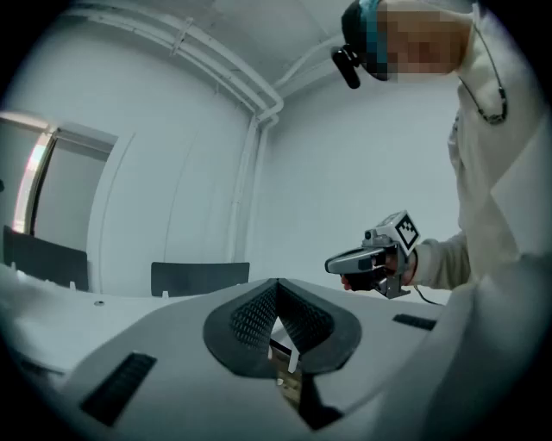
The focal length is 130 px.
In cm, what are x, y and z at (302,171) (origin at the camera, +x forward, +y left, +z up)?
(134.4, -27.0, 50.9)

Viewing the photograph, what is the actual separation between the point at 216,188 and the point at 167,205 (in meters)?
0.436

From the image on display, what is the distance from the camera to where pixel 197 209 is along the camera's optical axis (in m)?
0.956

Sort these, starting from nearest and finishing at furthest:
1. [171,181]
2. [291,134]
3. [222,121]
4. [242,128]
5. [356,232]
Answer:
[171,181], [356,232], [222,121], [242,128], [291,134]

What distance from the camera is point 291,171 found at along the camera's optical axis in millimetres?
1414

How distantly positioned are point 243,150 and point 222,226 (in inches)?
33.45

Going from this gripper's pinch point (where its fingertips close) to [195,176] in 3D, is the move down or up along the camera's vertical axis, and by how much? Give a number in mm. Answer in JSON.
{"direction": "up", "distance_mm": 406}

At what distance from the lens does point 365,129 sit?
41.81 inches

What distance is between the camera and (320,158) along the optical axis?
4.160 ft

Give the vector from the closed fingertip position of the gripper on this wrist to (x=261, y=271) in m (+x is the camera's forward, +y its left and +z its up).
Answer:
(1.209, 0.173, -0.513)

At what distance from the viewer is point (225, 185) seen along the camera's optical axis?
1166 mm

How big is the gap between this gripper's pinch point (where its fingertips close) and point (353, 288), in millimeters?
216

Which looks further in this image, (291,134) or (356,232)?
(291,134)

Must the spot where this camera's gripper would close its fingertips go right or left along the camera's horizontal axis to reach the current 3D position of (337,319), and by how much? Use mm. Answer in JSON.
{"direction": "right", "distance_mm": 19}

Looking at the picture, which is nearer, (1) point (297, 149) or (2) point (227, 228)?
(2) point (227, 228)

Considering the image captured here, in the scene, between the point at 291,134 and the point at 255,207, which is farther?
the point at 291,134

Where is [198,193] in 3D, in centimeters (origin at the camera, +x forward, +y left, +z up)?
(96.6, 64.6, 21.0)

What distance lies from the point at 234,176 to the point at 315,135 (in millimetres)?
1058

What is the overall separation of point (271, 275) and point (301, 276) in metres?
0.317

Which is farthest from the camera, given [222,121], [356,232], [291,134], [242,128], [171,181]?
[291,134]

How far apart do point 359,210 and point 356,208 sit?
0.031 m

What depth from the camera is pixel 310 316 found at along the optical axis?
2.47 inches

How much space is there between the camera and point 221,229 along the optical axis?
44.17 inches

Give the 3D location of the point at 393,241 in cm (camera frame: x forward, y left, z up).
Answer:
(20.0, -22.5, -4.4)

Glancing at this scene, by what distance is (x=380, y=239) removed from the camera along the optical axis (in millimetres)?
226

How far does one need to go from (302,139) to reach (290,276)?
155.1 cm

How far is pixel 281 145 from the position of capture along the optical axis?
1.591 metres
